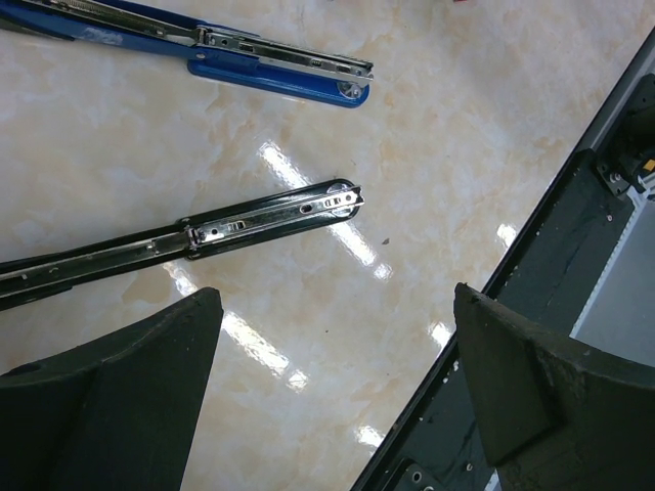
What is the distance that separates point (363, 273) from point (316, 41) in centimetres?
20.7

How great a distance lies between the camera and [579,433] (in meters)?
0.069

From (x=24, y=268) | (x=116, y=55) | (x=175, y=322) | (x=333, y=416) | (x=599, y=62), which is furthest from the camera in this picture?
(x=599, y=62)

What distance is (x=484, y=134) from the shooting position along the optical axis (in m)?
0.427

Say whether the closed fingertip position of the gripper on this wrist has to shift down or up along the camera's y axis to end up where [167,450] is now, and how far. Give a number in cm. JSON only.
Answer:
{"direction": "down", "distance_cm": 3.5}

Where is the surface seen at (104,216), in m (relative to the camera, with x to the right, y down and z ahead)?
(-0.156, -0.020, 0.271)

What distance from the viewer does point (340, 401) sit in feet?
1.129

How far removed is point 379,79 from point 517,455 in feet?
1.129

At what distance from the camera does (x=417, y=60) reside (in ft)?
1.281

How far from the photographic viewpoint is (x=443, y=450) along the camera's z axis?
0.385m

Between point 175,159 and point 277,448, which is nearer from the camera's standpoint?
point 175,159

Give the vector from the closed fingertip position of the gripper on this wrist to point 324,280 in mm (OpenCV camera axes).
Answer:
(-8, 10, 192)

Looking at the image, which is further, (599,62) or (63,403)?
(599,62)

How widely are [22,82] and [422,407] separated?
0.405 m

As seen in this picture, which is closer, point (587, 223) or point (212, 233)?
point (212, 233)

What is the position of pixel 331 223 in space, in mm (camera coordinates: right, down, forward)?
(-1, -19, 337)

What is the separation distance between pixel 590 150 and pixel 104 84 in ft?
1.750

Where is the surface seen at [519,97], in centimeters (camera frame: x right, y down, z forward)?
(21.2, -16.9, 45.2)

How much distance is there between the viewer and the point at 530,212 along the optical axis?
45.3 cm

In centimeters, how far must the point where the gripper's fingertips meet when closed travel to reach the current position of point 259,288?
17.8

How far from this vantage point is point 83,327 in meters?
0.264

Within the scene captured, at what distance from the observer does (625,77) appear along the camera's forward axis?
21.47 inches

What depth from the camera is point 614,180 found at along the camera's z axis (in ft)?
1.652

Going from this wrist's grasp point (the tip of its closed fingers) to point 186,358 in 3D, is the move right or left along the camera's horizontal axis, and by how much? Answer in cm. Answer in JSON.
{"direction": "left", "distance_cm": 4.4}

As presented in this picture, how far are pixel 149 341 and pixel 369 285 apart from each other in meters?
0.276

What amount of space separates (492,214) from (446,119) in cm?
11.3

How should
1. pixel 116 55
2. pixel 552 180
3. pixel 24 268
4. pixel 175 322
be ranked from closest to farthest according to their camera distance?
pixel 175 322 < pixel 24 268 < pixel 116 55 < pixel 552 180
